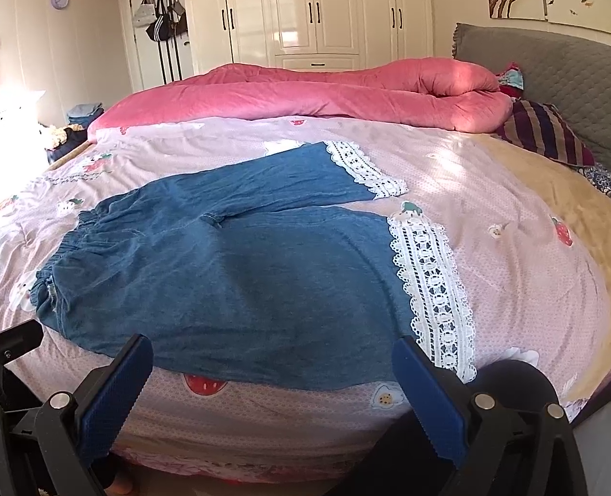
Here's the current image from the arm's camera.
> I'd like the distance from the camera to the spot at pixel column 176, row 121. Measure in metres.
0.828
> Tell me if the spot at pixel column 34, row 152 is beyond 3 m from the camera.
No
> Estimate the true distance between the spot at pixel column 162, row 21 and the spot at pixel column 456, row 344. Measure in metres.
3.809
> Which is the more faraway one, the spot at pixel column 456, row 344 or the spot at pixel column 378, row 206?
spot at pixel column 378, row 206
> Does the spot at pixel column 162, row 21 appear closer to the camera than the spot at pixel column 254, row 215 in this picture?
No
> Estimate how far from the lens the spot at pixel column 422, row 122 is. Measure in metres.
0.825
